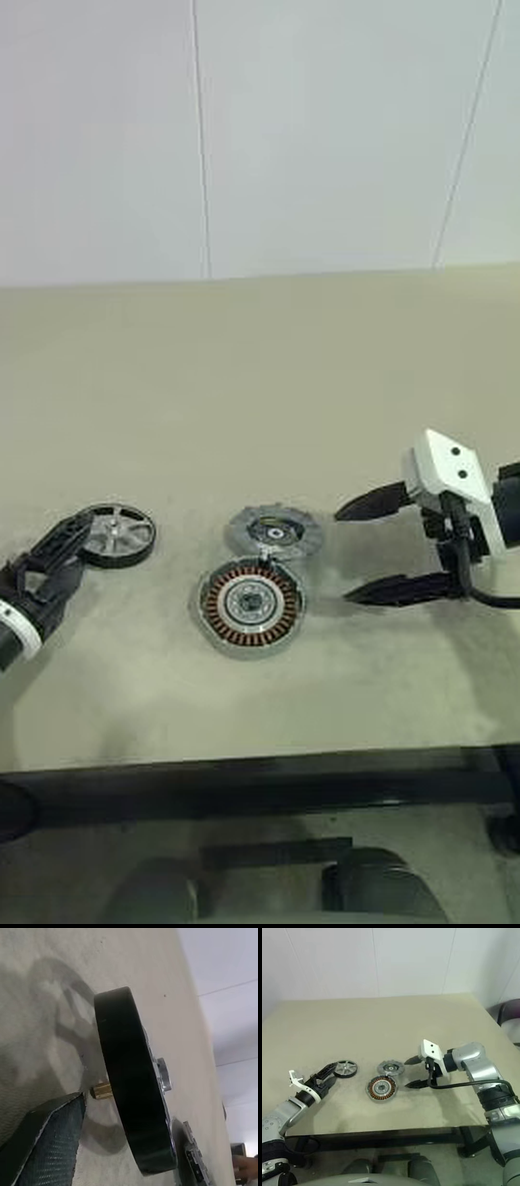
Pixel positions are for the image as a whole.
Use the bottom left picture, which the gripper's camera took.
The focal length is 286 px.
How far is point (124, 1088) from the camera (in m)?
0.096
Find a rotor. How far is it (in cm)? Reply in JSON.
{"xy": [135, 1112], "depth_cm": 9.8}
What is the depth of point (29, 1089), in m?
0.090
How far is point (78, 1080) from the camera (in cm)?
12.0
